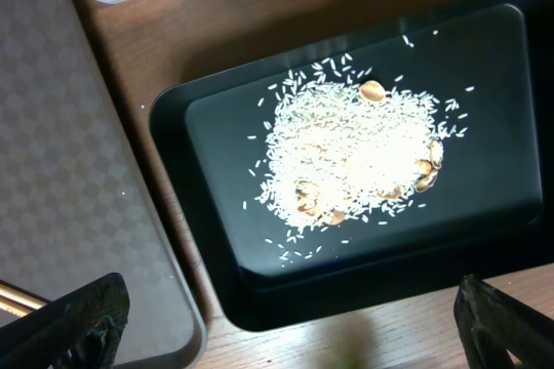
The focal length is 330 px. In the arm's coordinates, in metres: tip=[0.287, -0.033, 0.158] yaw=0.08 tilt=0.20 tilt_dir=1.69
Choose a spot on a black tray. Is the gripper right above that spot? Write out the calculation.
Black tray: pixel (510, 218)
Spot straight below the gripper: (290, 179)
Error right in the image ≈ 0.174 m
Error up in the image ≈ -0.031 m
Image right, in the arm's axes = (cos(yaw), sin(yaw)) = (cos(0.08), sin(0.08)) = (0.997, 0.080)
Image up, in the arm's axes = (-sin(yaw), cos(yaw)) = (-0.080, 0.997)
Move = error right · image right + error up · image up = 0.174 · (0.997, 0.080) + (-0.031) · (-0.080, 0.997) = (0.176, -0.017) m
Goal = tip + move = (0.287, -0.033) + (0.176, -0.017) = (0.463, -0.050) m
Distance to move = √(0.176² + (-0.017)²) = 0.177 m
Lined up (within 0.02 m)? 0.177 ≥ 0.02, so no
